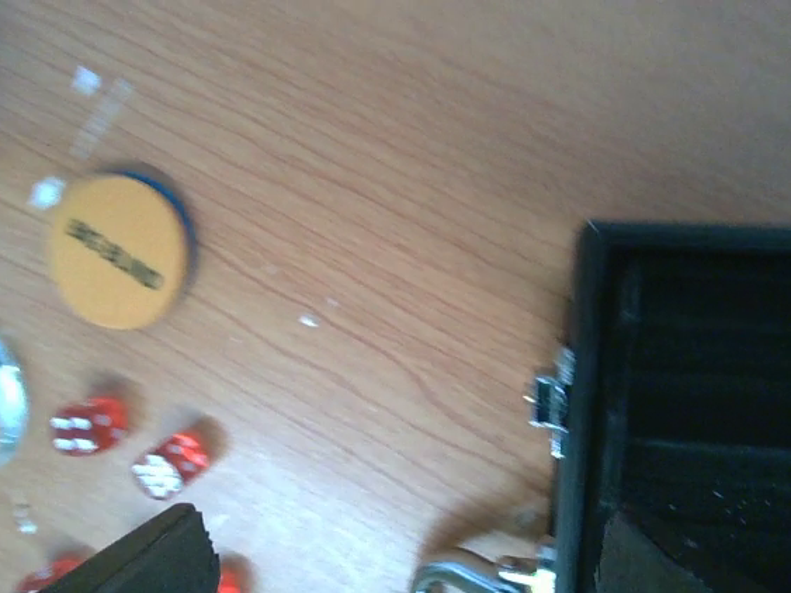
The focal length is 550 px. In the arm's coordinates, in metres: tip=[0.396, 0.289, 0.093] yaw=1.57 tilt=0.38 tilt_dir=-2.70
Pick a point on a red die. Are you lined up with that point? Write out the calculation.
Red die: at (90, 427)
Spot straight below the gripper: (448, 419)
Offset right in the image ≈ -0.113 m
Offset up in the image ≈ -0.004 m
Image right, in the arm's axes = (cos(yaw), sin(yaw)) = (cos(1.57), sin(1.57)) = (0.001, 1.000)
Image up, in the arm's axes = (-sin(yaw), cos(yaw)) = (-1.000, 0.001)
Move = offset right × image right + offset up × image up = -0.113 × (0.001, 1.000) + (-0.004) × (-1.000, 0.001) = (0.004, -0.113) m
New position = tip + move = (0.396, 0.289) + (0.004, -0.113) = (0.400, 0.176) m
Distance to move = √(0.004² + (-0.113)²) = 0.113 m
Lined up (within 0.02 m)? 0.113 ≥ 0.02, so no
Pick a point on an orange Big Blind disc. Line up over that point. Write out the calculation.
Orange Big Blind disc: at (118, 245)
Spot straight below the gripper: (448, 419)
Offset right in the image ≈ -0.105 m
Offset up in the image ≈ 0.054 m
Image right, in the arm's axes = (cos(yaw), sin(yaw)) = (cos(1.57), sin(1.57)) = (0.001, 1.000)
Image up, in the arm's axes = (-sin(yaw), cos(yaw)) = (-1.000, 0.001)
Move = offset right × image right + offset up × image up = -0.105 × (0.001, 1.000) + 0.054 × (-1.000, 0.001) = (-0.054, -0.105) m
New position = tip + move = (0.396, 0.289) + (-0.054, -0.105) = (0.342, 0.184) m
Distance to move = √((-0.054)² + (-0.105)²) = 0.118 m
Already lined up (within 0.02 m)? 0.118 ≥ 0.02, so no
